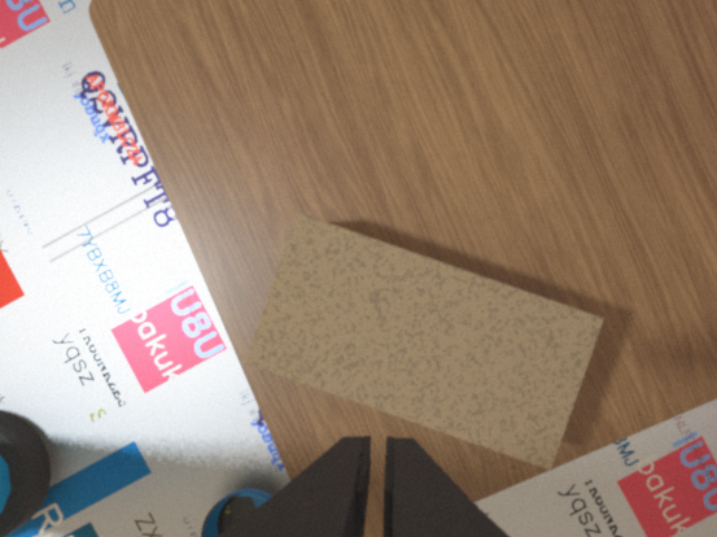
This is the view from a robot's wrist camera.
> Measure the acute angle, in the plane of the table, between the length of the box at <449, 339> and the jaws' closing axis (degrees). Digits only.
18
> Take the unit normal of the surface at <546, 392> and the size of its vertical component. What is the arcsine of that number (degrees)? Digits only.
90
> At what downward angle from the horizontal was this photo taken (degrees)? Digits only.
86
